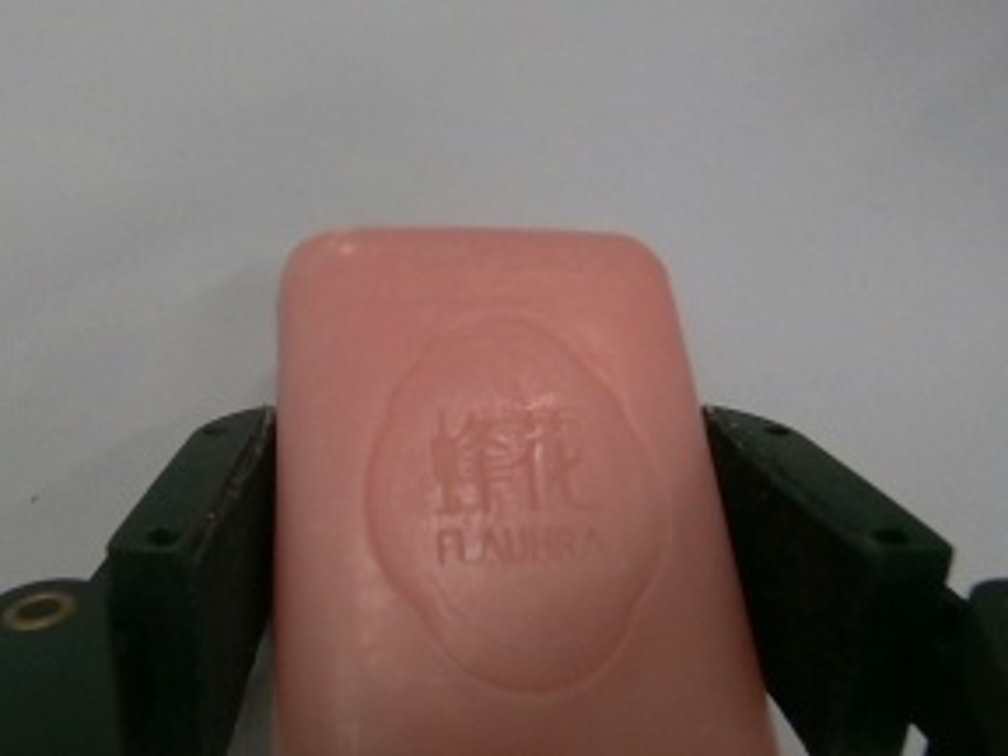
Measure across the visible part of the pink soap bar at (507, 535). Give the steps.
Real span: about 4.6 cm
Edges: (278, 535), (722, 535)
Apparent span = 722 - 278 = 444 px
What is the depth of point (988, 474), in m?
0.120
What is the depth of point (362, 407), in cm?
7.9
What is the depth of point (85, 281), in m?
0.123
